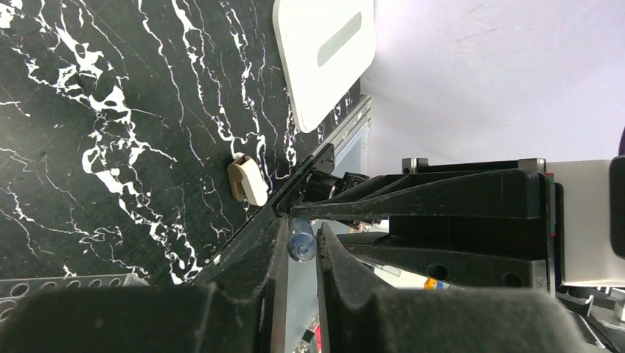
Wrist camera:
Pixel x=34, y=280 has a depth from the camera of 24.2 cm.
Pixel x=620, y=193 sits 13.4 cm from the camera.
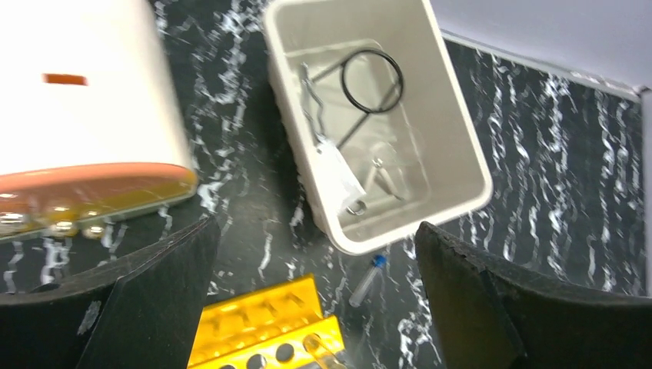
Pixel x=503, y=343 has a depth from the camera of 7.7 cm.
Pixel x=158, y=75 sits 27.5 cm from the camera.
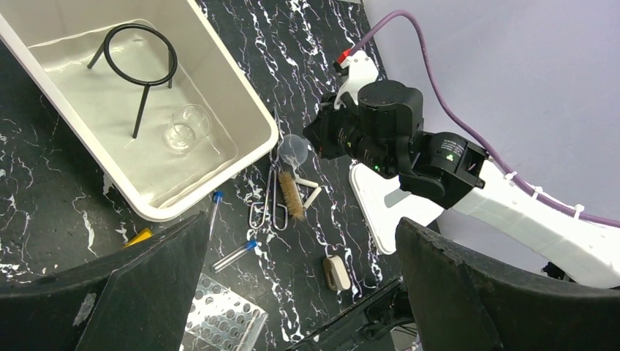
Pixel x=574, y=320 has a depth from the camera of 5.2 cm.
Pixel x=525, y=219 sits 35.2 cm from the camera.
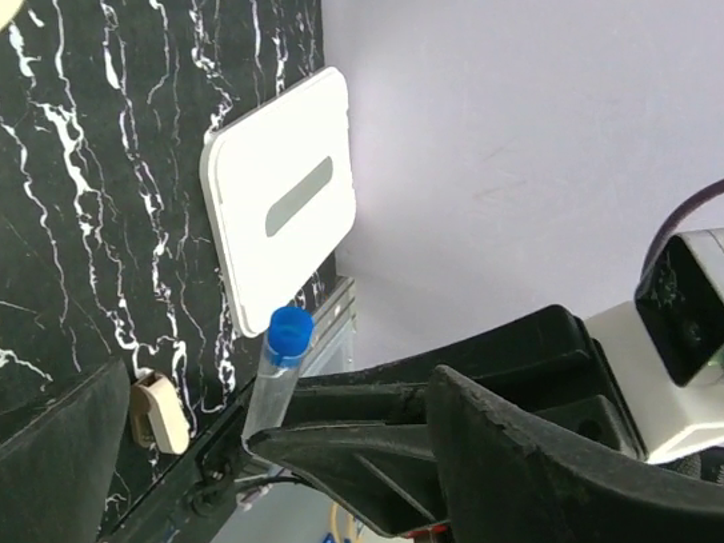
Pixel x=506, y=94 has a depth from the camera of 67.3 cm.
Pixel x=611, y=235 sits 70.1 cm from the camera.
